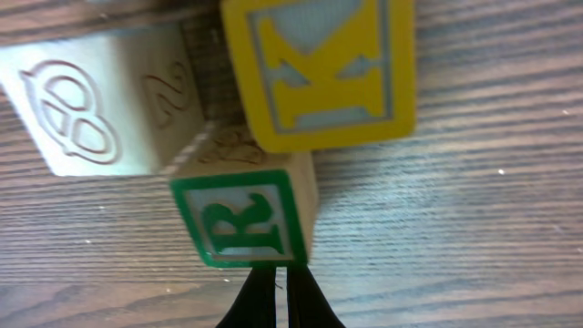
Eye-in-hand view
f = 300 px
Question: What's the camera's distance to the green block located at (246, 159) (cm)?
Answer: Around 7.0 cm

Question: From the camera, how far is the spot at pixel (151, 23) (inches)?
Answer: Around 3.2 in

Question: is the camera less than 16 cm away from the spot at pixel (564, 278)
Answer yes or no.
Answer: Yes

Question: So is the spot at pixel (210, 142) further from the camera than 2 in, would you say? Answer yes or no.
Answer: Yes

